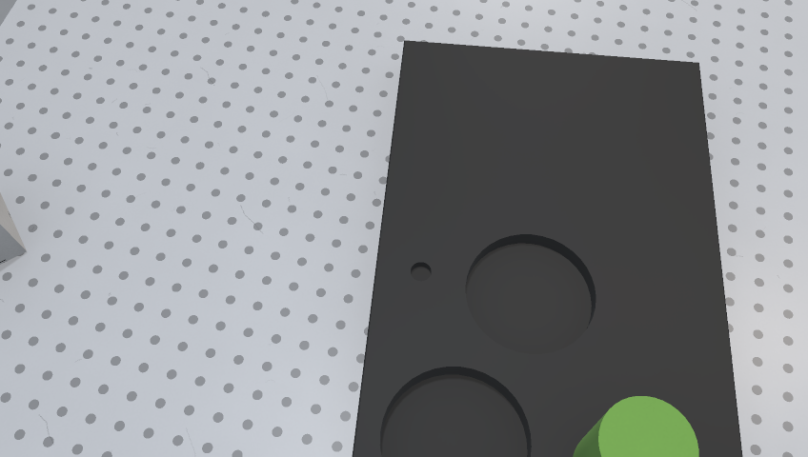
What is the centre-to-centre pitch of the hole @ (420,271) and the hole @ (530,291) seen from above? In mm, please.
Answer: 38
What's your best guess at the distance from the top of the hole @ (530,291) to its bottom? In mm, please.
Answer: 7
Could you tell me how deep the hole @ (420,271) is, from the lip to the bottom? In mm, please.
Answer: 4
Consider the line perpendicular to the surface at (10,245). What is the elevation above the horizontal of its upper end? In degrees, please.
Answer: 0
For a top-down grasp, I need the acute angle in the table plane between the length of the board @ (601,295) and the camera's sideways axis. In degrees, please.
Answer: 85
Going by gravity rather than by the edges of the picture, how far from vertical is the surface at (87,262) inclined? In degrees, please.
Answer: 90
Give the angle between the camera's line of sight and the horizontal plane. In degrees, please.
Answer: 62
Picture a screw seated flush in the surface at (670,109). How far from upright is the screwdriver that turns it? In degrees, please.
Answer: 0
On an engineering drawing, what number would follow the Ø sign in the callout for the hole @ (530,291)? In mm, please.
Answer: 44
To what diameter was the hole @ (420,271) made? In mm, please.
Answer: 7
